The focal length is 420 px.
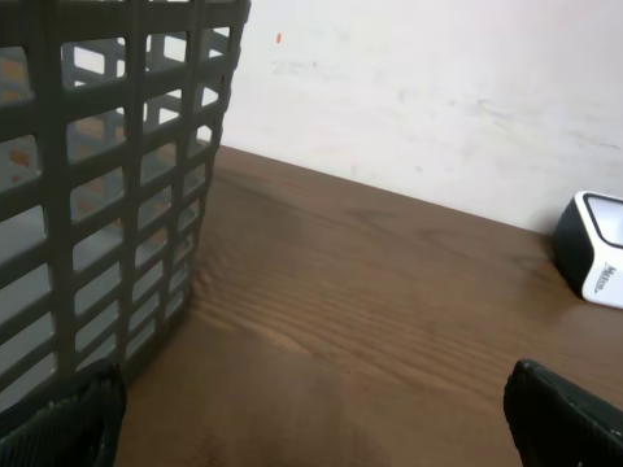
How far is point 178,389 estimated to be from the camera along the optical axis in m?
0.281

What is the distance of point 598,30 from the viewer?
0.477 metres

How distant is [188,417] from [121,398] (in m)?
0.189

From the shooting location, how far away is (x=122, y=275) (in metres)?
0.196

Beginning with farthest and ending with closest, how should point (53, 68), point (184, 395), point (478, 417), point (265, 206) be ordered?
point (265, 206), point (478, 417), point (184, 395), point (53, 68)

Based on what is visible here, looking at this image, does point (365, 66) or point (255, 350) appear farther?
point (365, 66)

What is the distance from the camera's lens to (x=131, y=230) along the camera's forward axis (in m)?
0.187

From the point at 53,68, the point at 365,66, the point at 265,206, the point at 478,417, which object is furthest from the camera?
the point at 365,66

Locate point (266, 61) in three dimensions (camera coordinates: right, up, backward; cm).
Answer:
(-6.2, 23.7, -58.1)

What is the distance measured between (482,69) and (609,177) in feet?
0.726

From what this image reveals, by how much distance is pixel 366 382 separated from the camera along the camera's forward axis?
0.316 m

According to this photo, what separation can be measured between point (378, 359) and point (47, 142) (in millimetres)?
282

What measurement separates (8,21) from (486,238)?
0.550 meters

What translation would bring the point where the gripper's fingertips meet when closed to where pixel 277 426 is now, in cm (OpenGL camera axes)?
(-2.2, -9.1, -17.7)

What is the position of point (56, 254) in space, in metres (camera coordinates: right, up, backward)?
(-0.088, -0.007, -0.145)

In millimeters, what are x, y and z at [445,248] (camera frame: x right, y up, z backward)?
(163, -18, -510)

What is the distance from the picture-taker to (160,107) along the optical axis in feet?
0.567

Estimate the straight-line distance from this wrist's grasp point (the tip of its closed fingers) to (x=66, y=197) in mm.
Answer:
103

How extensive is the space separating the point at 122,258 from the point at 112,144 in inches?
2.34

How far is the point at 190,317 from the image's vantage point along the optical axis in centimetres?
33.7

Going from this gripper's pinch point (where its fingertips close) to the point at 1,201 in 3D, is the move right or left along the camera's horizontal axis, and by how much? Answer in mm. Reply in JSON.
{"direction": "left", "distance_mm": 85}

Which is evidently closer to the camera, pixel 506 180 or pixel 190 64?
pixel 190 64

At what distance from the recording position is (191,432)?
0.258 metres

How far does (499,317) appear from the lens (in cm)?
41.4

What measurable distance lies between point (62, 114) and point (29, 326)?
77mm

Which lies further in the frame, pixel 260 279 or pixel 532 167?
pixel 532 167

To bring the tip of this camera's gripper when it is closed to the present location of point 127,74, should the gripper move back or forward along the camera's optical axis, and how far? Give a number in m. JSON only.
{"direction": "forward", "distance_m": 0.047}
